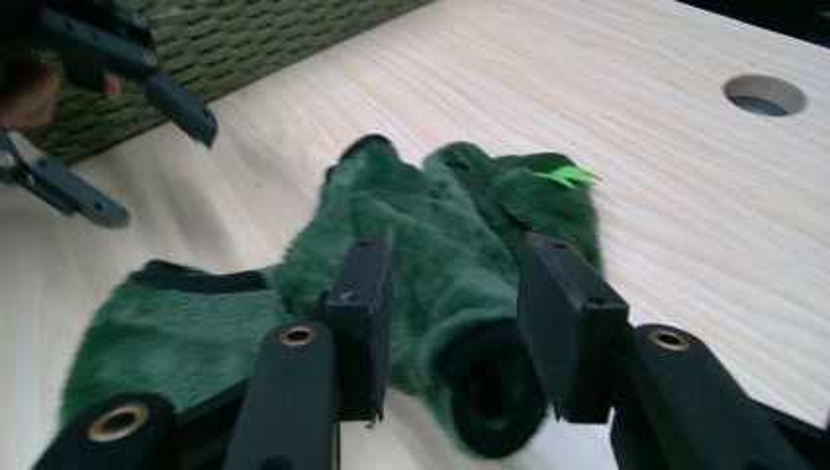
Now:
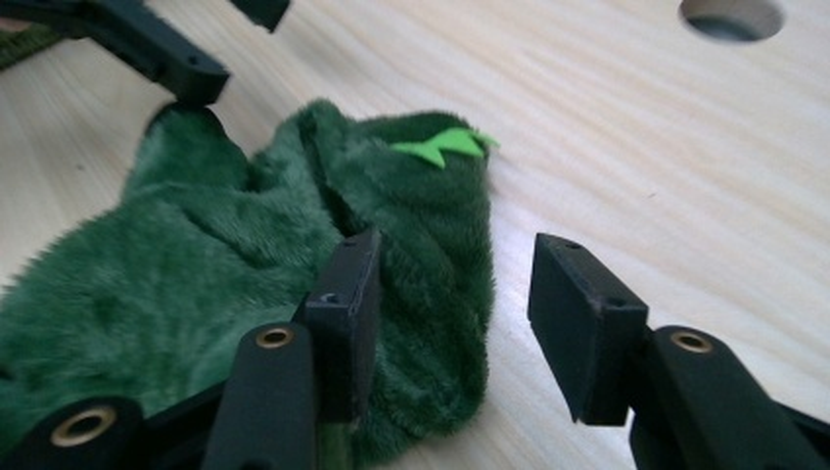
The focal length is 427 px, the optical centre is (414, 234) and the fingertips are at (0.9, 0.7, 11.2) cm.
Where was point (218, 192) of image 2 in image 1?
[415, 197]
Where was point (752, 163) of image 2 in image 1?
[792, 202]
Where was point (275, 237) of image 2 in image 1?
[458, 230]
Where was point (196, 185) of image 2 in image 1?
[397, 191]
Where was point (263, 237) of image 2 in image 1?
[451, 229]
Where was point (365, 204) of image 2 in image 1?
[523, 210]
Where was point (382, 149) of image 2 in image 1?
[529, 174]
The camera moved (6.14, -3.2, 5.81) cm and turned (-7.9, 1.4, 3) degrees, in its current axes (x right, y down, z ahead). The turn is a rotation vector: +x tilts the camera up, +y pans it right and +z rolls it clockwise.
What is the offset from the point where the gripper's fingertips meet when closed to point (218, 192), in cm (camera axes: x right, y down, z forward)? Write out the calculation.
Same point in image 1: (415, 197)
Lens distortion: small
Corrected for the turn = (415, 197) rotated by (7.9, -1.4, -3) degrees = (401, 137)
Disparity in x = 401 - 218 = 183 px
Pixels from centre = 401 - 414 = -13 px
Depth = (focal length * move right - pixels from centre * move ahead) / disparity = (427 * 6.14 - (-13) * 5.81) / 183 = (2621.78 - (-75.53)) / 183 = 2697.31 / 183 = 14.7 cm
Right of the camera = (x - centre x) * depth / focal length = (218 - 414) * 14.7 / 427 = -6.7 cm
Down from the camera = (y - centre y) * depth / focal length = (192 - 234) * 14.7 / 427 = -1.4 cm
Offset = (right, down, depth) - fingertips = (-6.7, -1.4, 14.7) - (0.9, 0.7, 11.2) = (-7.6, -2.1, 3.5) cm
Between the fingers? no
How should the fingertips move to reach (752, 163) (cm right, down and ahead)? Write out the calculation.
Same point in image 1: (792, 202)
Lens distortion: small
Corrected for the turn = (792, 202) rotated by (7.9, -1.4, -3) degrees = (778, 123)
Disparity in y = 123 - 163 = -40 px
Pixels from centre = 123 - 234 = -111 px
Depth = (focal length * move down - pixels from centre * move ahead) / disparity = (427 * (-3.2) - (-111) * 5.81) / (-40) = (-1366.4 - (-644.91)) / (-40) = -721.49 / (-40) = 18.0 cm
Right of the camera ≈ 14.4 cm
Down from the camera ≈ -3.1 cm
Offset = (right, down, depth) - fingertips = (14.4, -3.1, 18.0) - (0.9, 0.7, 11.2) = (13.5, -3.8, 6.8) cm
Between the fingers? no
